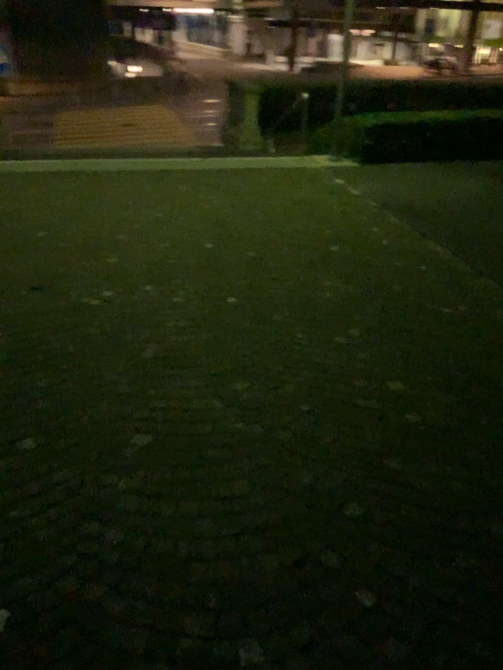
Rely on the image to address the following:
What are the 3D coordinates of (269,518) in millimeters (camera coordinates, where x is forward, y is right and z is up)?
(2434, 84, -826)

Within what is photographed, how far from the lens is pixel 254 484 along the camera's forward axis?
2.62 metres

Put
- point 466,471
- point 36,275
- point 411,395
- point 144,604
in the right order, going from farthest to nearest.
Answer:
point 36,275 > point 411,395 > point 466,471 > point 144,604

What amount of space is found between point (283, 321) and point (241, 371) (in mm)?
720

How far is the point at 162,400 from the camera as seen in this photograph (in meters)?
3.15

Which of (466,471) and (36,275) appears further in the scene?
(36,275)

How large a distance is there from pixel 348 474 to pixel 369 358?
109 cm

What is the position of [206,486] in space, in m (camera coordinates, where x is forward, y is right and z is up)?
(2.59, -0.20, -0.73)

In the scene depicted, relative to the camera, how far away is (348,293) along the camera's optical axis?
14.7 ft

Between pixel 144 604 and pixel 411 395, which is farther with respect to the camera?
pixel 411 395

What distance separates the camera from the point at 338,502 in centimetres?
252

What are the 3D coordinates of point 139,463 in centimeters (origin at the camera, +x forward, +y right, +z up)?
(270, -54, -65)

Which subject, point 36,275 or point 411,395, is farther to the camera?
point 36,275

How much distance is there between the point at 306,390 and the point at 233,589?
1383 millimetres

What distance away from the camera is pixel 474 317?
4180 mm

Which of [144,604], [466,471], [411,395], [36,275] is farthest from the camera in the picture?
[36,275]

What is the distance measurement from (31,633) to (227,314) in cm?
254

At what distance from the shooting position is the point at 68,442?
281 centimetres

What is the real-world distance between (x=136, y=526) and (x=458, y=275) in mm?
3698

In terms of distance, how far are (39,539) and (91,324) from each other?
6.11 feet

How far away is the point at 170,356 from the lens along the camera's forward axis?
3.57 meters

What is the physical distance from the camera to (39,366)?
11.2 feet

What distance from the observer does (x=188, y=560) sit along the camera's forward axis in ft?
7.30
